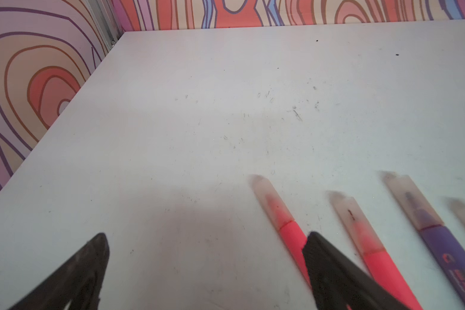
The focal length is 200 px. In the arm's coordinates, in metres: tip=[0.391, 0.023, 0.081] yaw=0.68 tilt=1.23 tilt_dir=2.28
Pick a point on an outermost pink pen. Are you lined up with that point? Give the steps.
Outermost pink pen: at (292, 231)
Spot straight below the gripper: (213, 277)
Offset right in the picture ≈ 0.059 m
Offset up in the picture ≈ 0.022 m
Picture right, in the arm's axes = (cos(yaw), sin(yaw)) = (cos(0.68), sin(0.68)) = (0.778, 0.629)
Picture up, in the arm's axes = (-sin(yaw), cos(yaw)) = (-0.629, 0.778)
Move = offset right × picture right + offset up × picture up = 0.059 × (0.778, 0.629) + 0.022 × (-0.629, 0.778) = (0.032, 0.054) m
New position = tip + move = (0.391, 0.023) + (0.032, 0.054) = (0.423, 0.077) m
Length of the move = √(0.032² + 0.054²) = 0.063 m
Lined up (within 0.02 m)? 0.063 ≥ 0.02, so no
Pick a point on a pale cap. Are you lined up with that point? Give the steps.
Pale cap: at (269, 201)
Spot straight below the gripper: (213, 277)
Offset right in the picture ≈ 0.048 m
Offset up in the picture ≈ 0.046 m
Picture right, in the arm's axes = (cos(yaw), sin(yaw)) = (cos(0.68), sin(0.68)) = (0.778, 0.629)
Picture up, in the arm's axes = (-sin(yaw), cos(yaw)) = (-0.629, 0.778)
Move = offset right × picture right + offset up × picture up = 0.048 × (0.778, 0.629) + 0.046 × (-0.629, 0.778) = (0.008, 0.066) m
New position = tip + move = (0.391, 0.023) + (0.008, 0.066) = (0.399, 0.089) m
Length of the move = √(0.008² + 0.066²) = 0.066 m
Lined up (within 0.02 m)? 0.066 ≥ 0.02, so no
